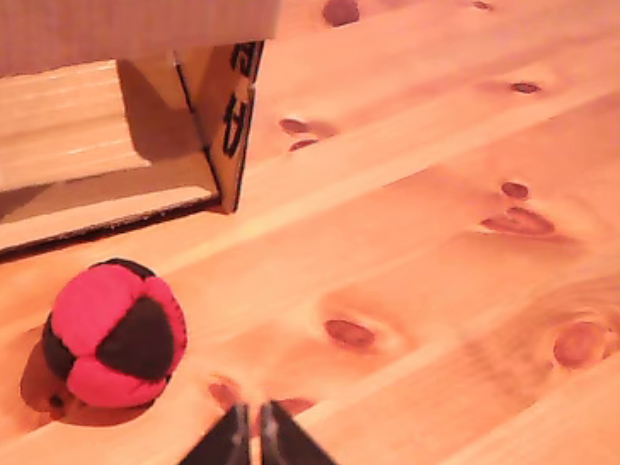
Question: Would you need to add to the footbag's x-coordinate to reach the centre's x?
Answer: yes

Question: Is a right pan the correct fix for the footbag being off-centre?
Answer: no

